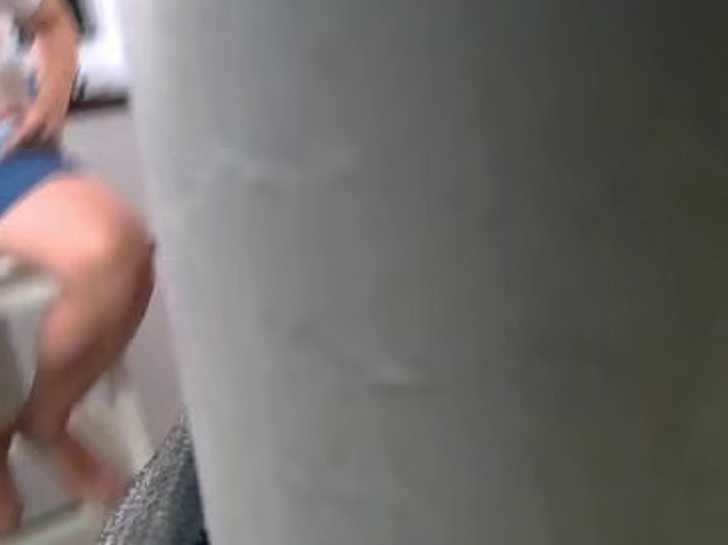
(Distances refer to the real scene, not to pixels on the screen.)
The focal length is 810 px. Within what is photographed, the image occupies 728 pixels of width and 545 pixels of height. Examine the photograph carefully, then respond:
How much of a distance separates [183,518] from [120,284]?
953 millimetres

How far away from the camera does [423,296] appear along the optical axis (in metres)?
0.056

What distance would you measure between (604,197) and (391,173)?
1.4 centimetres

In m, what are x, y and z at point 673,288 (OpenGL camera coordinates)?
(0.020, -0.001, -0.053)

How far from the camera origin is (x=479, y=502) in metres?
0.061

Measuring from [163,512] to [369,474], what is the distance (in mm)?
21

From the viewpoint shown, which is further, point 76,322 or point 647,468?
point 76,322

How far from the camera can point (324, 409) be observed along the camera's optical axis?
0.061 meters

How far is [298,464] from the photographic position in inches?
2.53

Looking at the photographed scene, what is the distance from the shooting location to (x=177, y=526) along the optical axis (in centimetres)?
7.1

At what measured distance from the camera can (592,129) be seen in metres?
0.049

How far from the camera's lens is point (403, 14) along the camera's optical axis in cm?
4.9

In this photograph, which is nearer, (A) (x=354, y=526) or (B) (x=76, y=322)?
(A) (x=354, y=526)

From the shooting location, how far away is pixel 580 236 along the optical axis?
0.170 feet

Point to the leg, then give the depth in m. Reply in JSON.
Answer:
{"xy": [546, 244], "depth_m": 0.052}

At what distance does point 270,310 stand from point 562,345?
0.021m

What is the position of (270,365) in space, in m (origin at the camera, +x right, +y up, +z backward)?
(-0.007, -0.007, -0.063)
